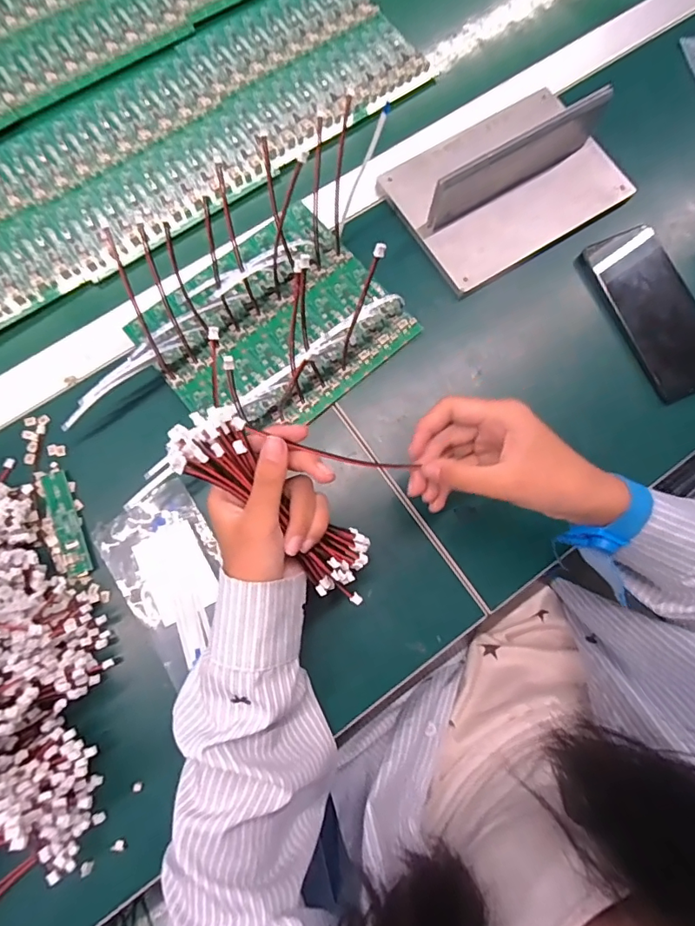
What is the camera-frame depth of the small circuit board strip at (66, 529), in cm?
38.5
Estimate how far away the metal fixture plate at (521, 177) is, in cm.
43.4
